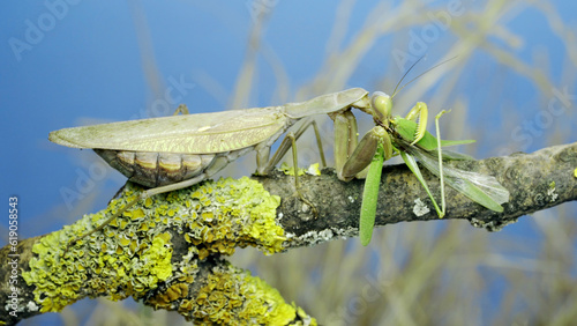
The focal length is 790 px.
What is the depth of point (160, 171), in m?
0.14
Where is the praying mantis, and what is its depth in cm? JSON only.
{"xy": [246, 133], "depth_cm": 14.6}
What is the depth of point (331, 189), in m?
0.14
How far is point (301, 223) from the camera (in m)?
0.14
